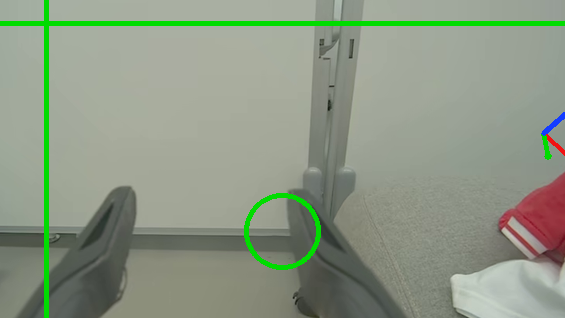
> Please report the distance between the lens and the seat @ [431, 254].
414 millimetres
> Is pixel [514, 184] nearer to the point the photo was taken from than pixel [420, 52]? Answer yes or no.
yes
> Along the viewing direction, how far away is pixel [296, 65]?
770 millimetres
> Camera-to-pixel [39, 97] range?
741 millimetres
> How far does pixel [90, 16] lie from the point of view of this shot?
693 millimetres
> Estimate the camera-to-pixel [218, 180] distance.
850 millimetres
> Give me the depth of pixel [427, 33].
765 millimetres
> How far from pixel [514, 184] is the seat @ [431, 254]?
183 millimetres
